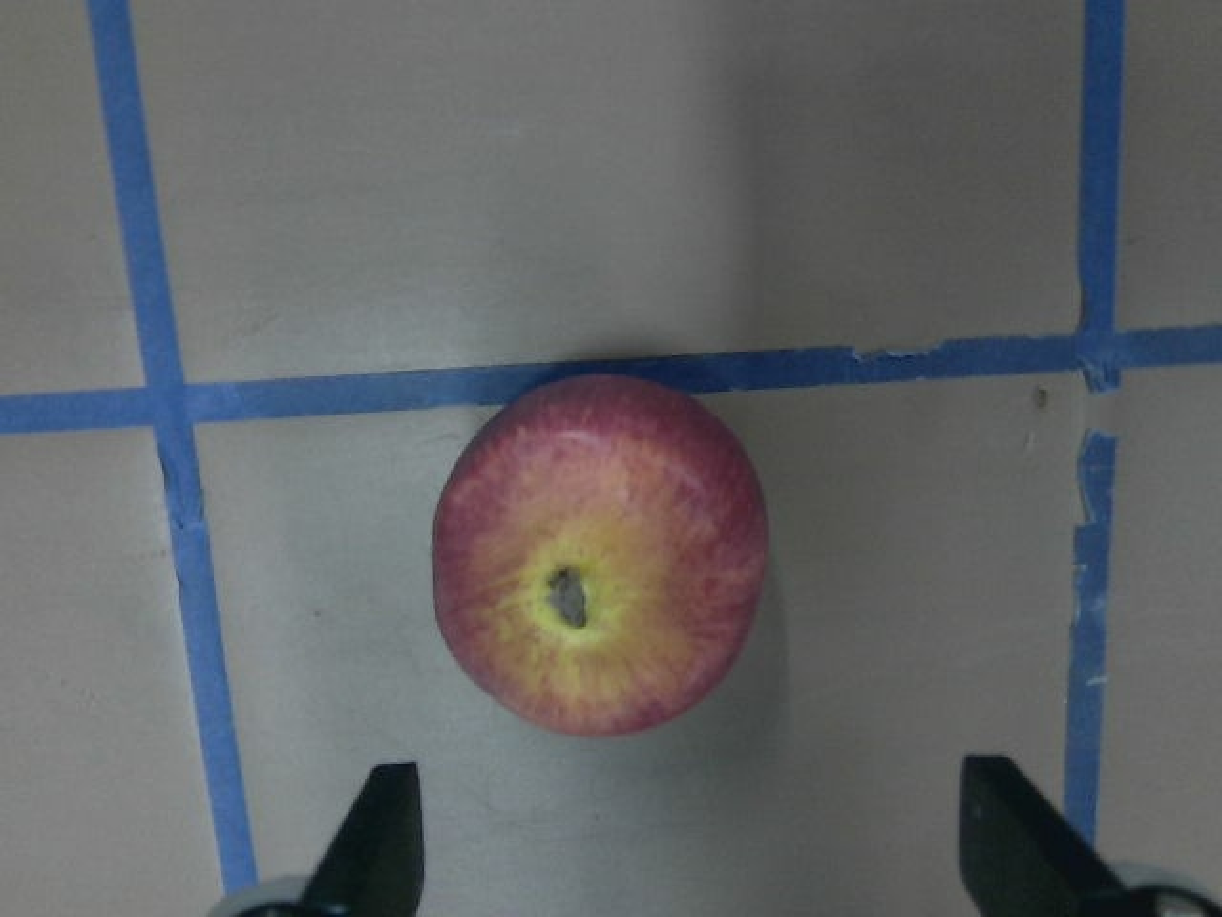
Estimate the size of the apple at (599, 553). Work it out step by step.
Actual size ≈ 7.5 cm
Edges: (599, 377), (599, 734)
Size in the image = 734 − 377 = 357 px
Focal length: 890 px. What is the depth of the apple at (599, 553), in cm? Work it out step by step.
Distance from the camera = focal length × actual size ÷ size in the image = 890 × 7.5 ÷ 357 = 18.7 cm
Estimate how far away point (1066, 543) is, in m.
0.234
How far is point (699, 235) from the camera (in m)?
0.218
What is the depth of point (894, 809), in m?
0.248
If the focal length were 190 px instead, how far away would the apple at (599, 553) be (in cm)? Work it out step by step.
Distance from the camera = focal length × actual size ÷ size in the image = 190 × 7.5 ÷ 357 = 4.0 cm
